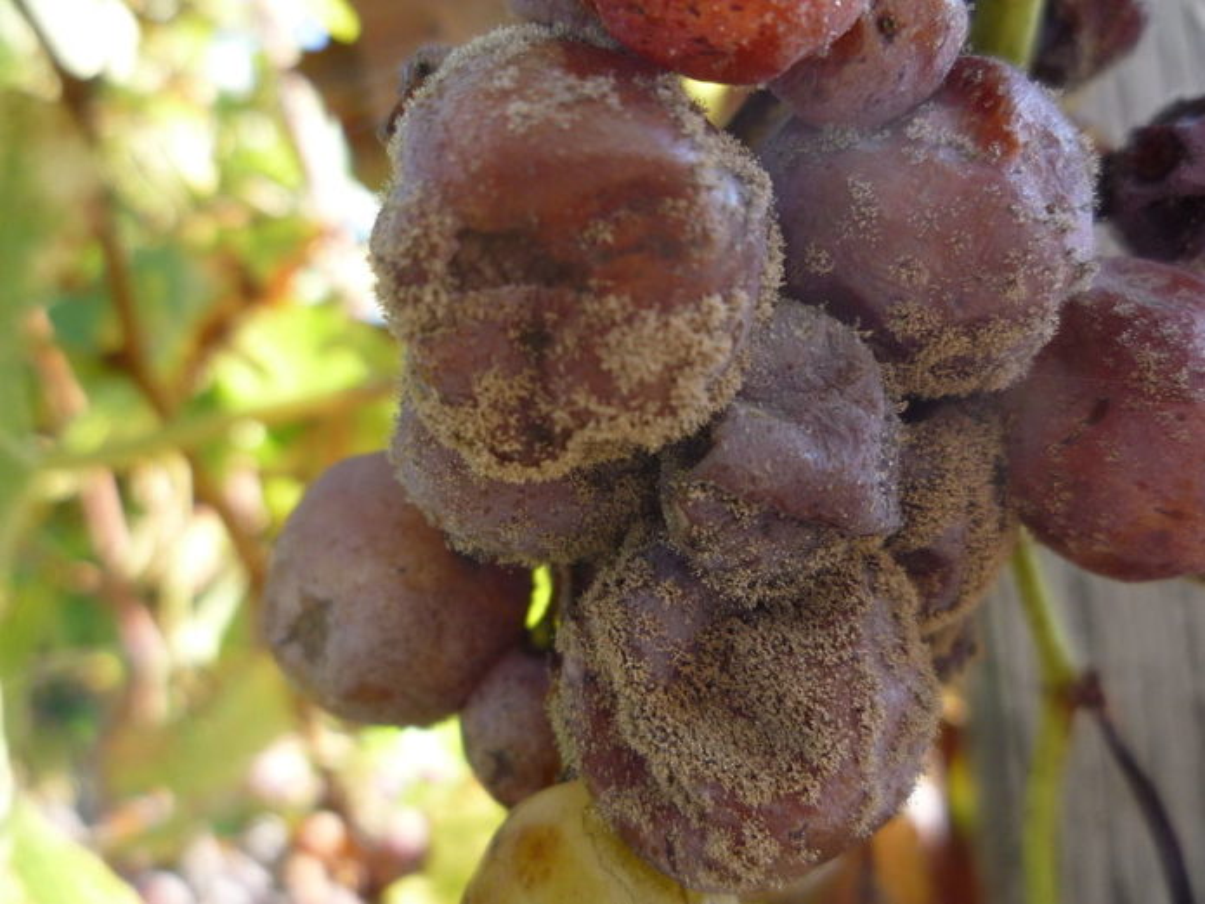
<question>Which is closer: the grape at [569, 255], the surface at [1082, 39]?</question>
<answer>The grape at [569, 255].</answer>
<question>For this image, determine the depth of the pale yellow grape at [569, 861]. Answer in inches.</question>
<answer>3 in.</answer>
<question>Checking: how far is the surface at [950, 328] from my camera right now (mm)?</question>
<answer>67 mm.</answer>
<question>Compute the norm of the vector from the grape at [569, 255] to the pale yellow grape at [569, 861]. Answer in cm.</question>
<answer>3 cm.</answer>
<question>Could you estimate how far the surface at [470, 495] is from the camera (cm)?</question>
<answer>7 cm.</answer>
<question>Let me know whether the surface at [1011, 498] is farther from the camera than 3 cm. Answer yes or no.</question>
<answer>Yes.</answer>
